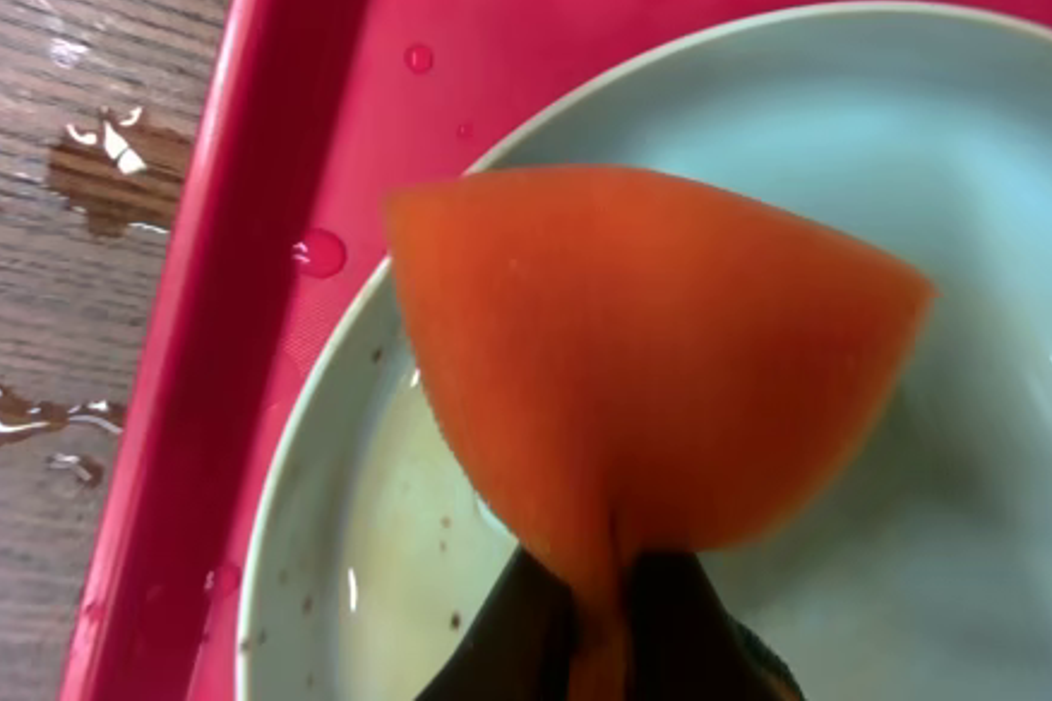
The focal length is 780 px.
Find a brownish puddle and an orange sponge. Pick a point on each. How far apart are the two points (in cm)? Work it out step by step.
Brownish puddle: at (118, 159), depth ~ 11.3 cm
Orange sponge: at (664, 332), depth ~ 9.3 cm
Offset in the image plane ~ 8.2 cm
Depth offset = 11.3 - 9.3 = 2.0 cm
Distance = sqrt(offset in the image plane**2 + depth offset**2) = sqrt(8.2**2 + 2.0**2) = 8.4 cm
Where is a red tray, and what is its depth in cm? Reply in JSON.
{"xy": [428, 15], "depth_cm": 11.7}
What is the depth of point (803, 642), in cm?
13.8
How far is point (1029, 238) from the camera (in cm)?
13.7
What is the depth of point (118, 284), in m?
0.115
